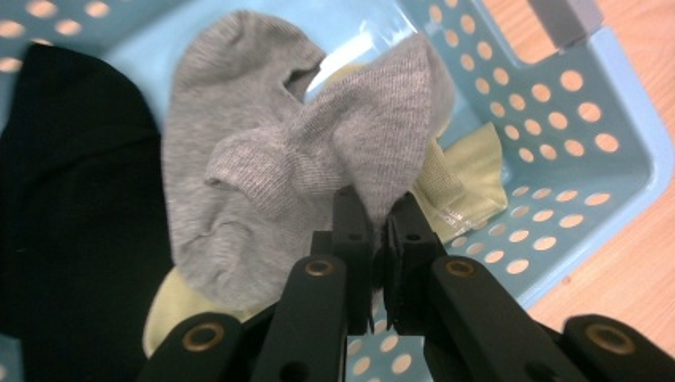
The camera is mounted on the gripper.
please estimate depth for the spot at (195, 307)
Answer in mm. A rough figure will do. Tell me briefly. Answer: Roughly 173 millimeters from the viewpoint.
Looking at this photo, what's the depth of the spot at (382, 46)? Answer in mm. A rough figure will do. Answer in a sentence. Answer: The depth is 196 millimeters.
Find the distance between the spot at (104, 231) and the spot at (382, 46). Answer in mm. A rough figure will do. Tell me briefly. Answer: Close to 173 millimeters.
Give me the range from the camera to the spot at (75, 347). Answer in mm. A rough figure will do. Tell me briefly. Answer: 166 millimeters.
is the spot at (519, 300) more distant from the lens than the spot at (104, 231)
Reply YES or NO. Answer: NO
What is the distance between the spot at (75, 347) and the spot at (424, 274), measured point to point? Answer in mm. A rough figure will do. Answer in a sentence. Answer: They're about 180 millimeters apart.
